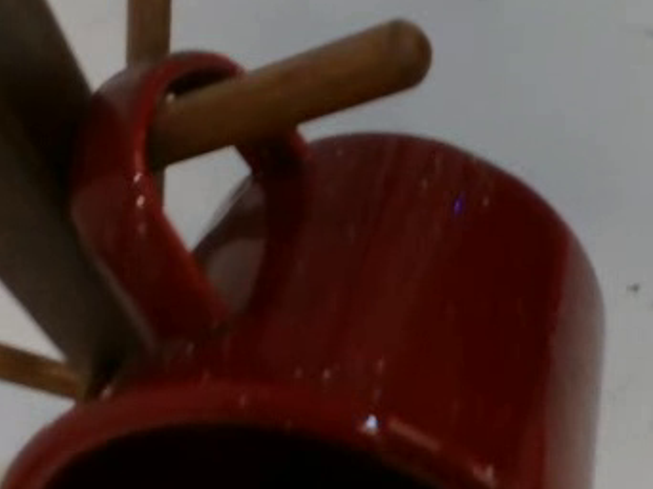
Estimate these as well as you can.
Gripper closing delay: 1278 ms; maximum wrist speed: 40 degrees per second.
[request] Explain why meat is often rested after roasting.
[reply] Resting helps the meat hold on to more of its juices when it is sliced.
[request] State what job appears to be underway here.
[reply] A mug is being hung on or taken off a wooden rack by its handle.
[request] Work out how far the rack peg seen at x=285, y=90 is from the camera's viewpoint. Give it in millimetres. Reply in plain English.
[reply] It's roughly 157 millimeters from the lens.
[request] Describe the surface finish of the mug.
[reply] It has a smooth, glossy finish with small bright highlights and streaky reflections.
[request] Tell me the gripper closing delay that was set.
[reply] 1278 ms
[request] Check which of the red mug seen at x=390, y=377 and the point at x=0, y=467 is farther from the camera. Reply in plain English.
[reply] I'd go with the point at x=0, y=467.
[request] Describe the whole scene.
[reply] A glossy red mug hangs by its handle from a wooden peg, with its dark open mouth toward the bottom of the view. The peg belongs to a rack with a dark post and other wooden pegs. Behind them is a plain, pale grey-white surface.
